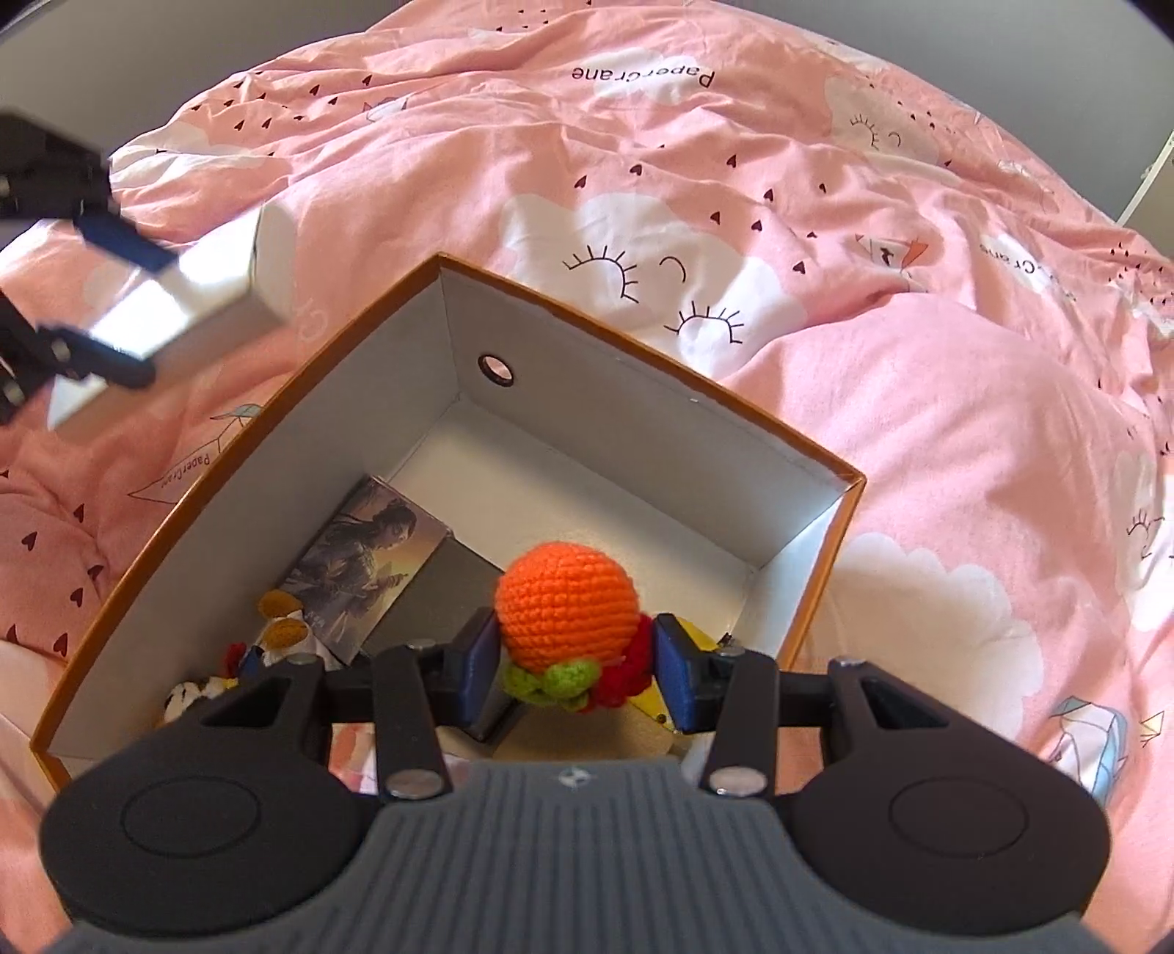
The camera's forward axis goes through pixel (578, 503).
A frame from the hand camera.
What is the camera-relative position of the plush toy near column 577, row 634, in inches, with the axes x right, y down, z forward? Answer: (0.0, 1.3, 5.0)
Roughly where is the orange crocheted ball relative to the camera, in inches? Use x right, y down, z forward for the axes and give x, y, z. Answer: (-0.1, 1.0, 5.1)
